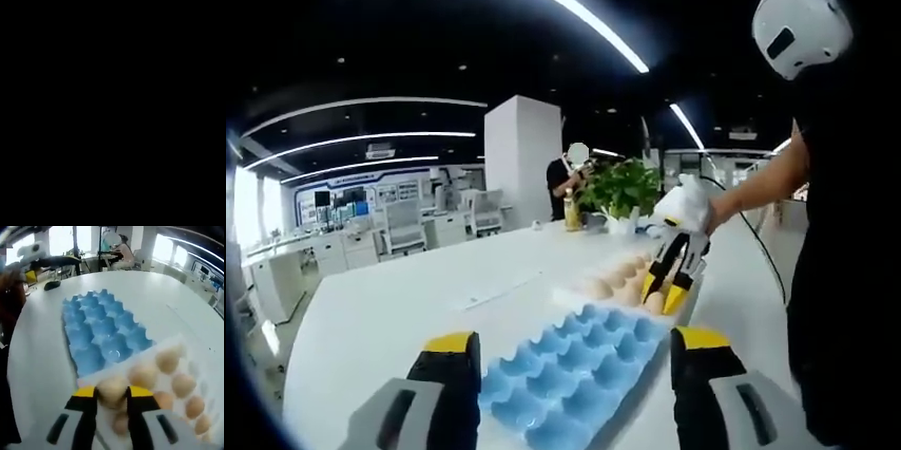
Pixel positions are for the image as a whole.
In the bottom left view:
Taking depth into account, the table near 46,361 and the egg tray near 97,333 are 12.6 cm apart.
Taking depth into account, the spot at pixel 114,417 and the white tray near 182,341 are 19.3 cm apart.
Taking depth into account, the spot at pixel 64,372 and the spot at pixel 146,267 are 399.5 cm apart.
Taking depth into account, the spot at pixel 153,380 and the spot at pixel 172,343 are 9.4 cm apart.
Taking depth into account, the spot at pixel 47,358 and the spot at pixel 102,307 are 16.7 cm apart.
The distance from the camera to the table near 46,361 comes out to 16.7 cm.
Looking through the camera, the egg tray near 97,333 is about 17.6 cm away.
